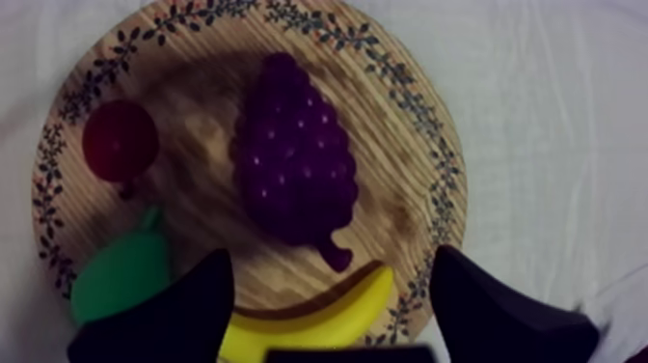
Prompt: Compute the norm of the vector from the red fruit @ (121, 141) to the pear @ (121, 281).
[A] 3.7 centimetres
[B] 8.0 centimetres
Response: B

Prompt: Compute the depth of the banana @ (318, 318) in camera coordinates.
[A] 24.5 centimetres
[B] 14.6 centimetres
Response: A

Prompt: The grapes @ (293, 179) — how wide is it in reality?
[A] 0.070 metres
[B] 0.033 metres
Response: A

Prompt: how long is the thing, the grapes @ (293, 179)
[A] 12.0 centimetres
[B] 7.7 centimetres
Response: A

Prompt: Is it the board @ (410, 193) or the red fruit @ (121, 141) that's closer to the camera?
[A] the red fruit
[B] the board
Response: A

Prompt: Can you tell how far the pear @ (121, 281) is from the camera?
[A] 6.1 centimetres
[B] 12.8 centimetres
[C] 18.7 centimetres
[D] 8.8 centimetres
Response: C

